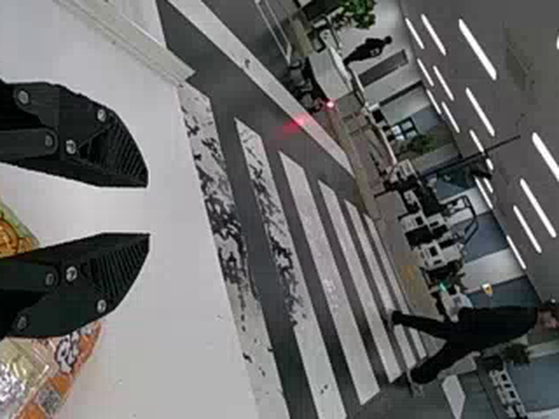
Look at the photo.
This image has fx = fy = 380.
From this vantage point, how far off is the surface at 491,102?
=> Its depth is about 706cm.
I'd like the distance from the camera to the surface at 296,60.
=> Close to 650cm.
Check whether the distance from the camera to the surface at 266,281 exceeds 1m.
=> yes
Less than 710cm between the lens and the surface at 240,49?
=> yes
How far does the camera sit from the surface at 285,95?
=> The camera is 486cm from the surface at 285,95.
